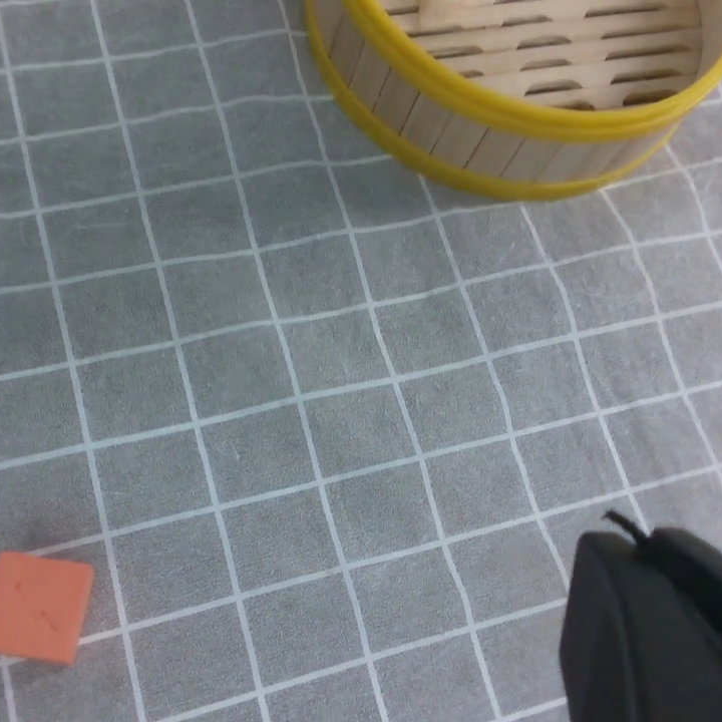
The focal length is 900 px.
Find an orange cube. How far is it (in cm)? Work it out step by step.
Pixel: (33, 608)
Endpoints: (26, 658), (42, 557)
Apparent span = sqrt((42 - 26)**2 + (658 - 557)**2) = 102 px
Real span ~ 3.7 cm
Distance = focal length * real span / apparent span = 900 * 3.7 / 102 = 32.6 cm
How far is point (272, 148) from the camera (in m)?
0.47
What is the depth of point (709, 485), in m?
0.45
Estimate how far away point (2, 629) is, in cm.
33.7
